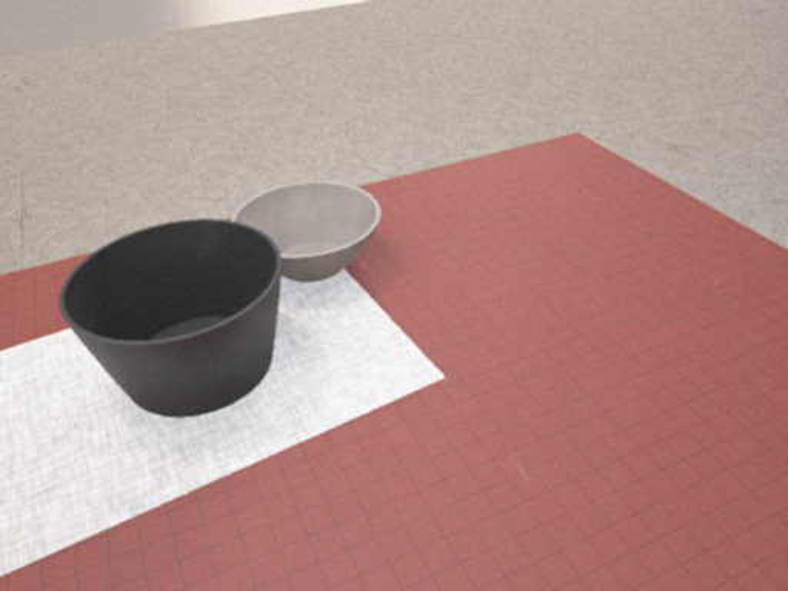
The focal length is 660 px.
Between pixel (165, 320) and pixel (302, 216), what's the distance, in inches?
7.8
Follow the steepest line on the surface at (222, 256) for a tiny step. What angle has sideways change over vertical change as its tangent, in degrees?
12
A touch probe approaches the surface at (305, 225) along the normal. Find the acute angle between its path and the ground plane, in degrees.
39
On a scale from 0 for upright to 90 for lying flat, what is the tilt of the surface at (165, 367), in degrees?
12
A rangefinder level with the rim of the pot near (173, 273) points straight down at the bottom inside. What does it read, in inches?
3.7
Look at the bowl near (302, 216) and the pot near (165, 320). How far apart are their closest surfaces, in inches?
0.9
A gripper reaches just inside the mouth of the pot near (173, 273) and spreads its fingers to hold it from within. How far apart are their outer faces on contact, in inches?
6.5
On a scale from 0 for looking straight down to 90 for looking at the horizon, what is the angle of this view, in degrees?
53
